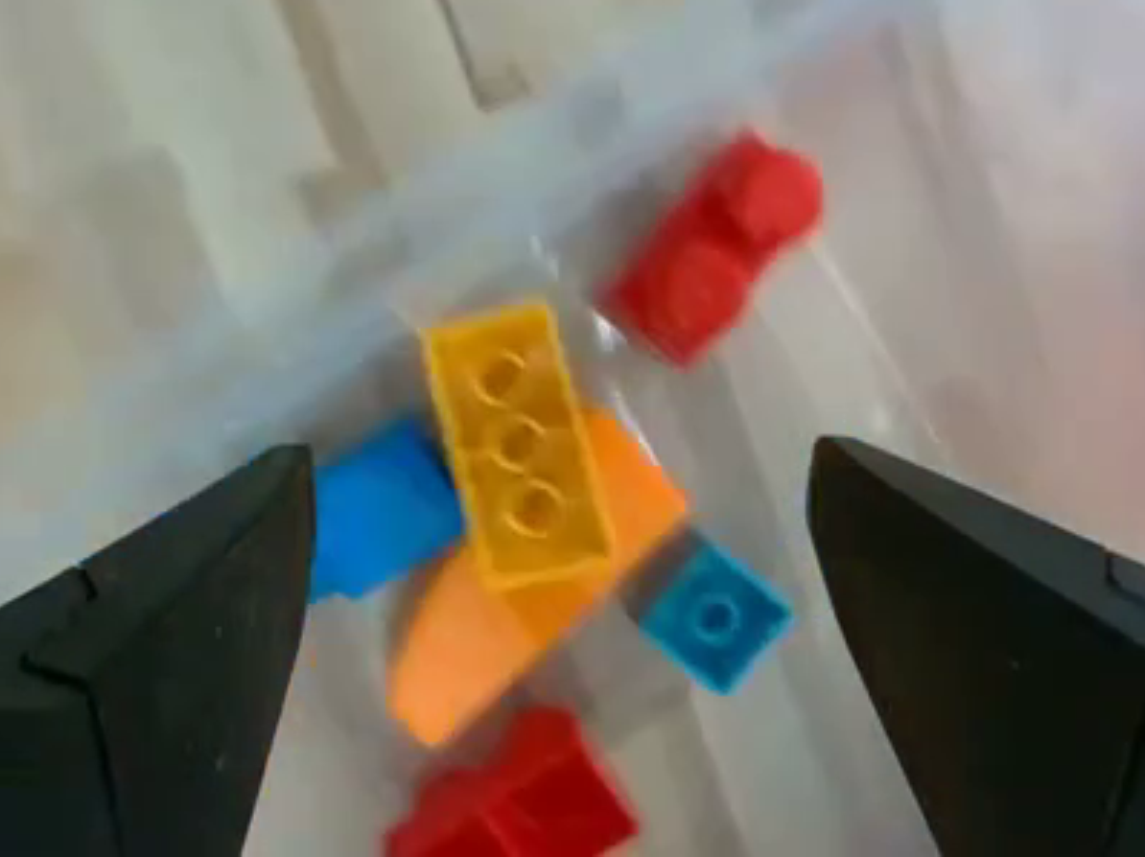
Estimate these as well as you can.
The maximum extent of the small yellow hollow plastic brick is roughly 66 millimeters.
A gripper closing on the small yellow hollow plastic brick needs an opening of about 34 millimeters.
